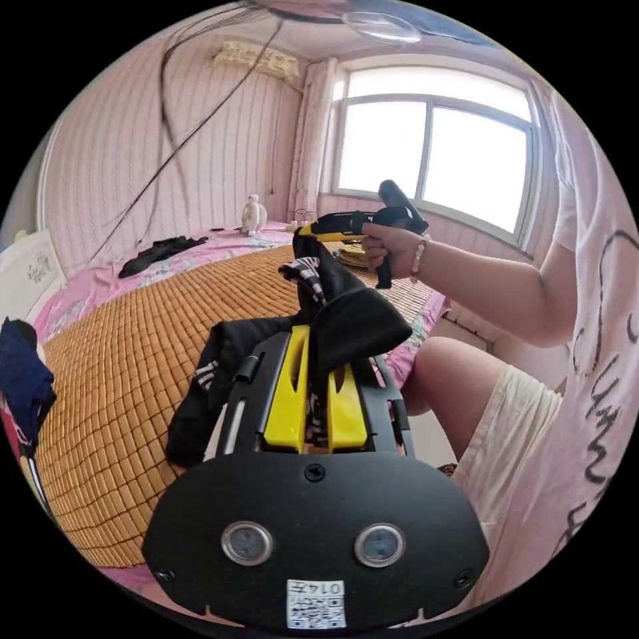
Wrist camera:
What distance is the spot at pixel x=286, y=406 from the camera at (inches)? 2.8 inches
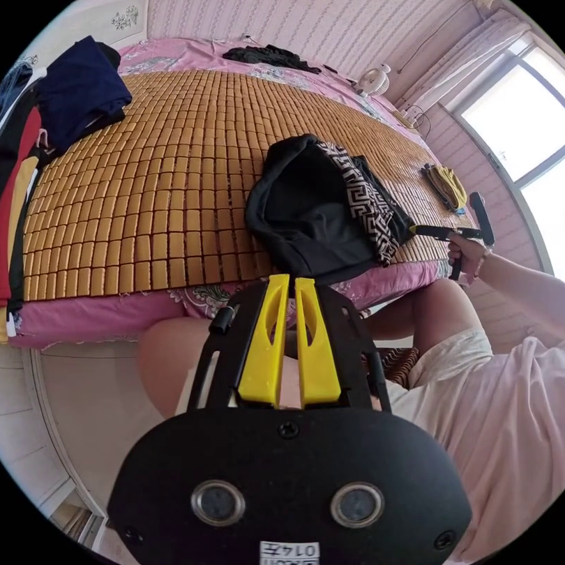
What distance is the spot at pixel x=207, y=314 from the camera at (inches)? 11.2 inches
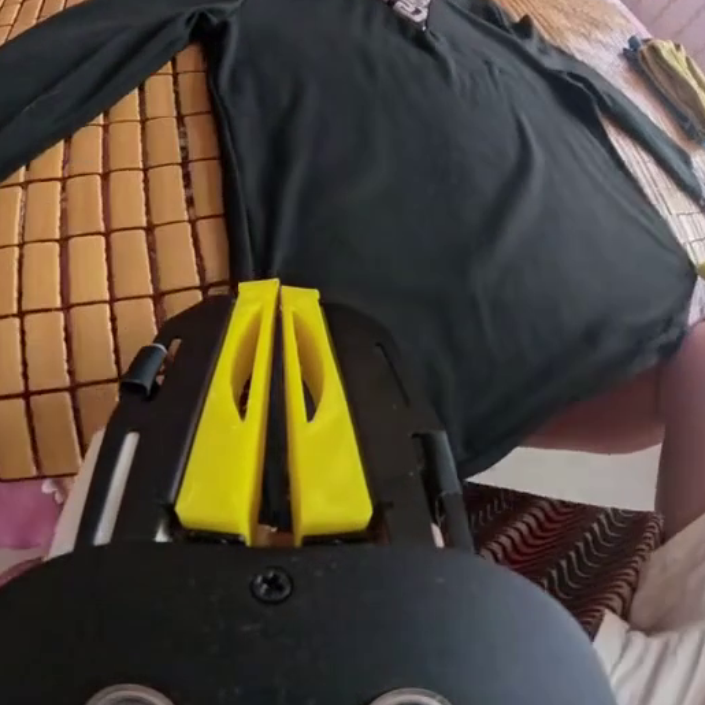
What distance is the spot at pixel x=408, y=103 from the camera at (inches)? 10.9 inches
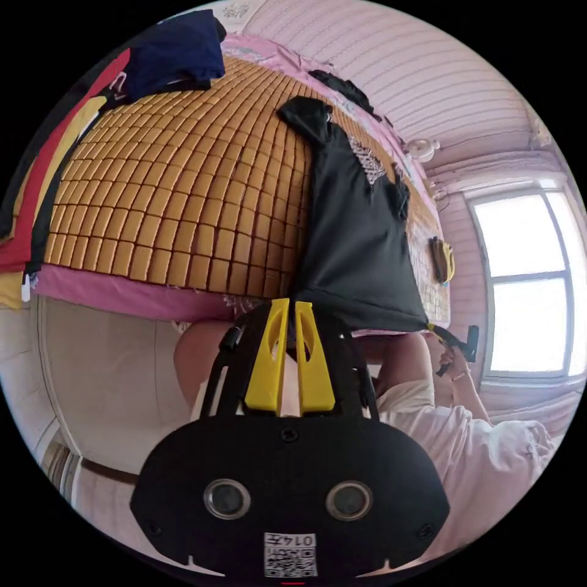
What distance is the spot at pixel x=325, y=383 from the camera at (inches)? 2.6 inches
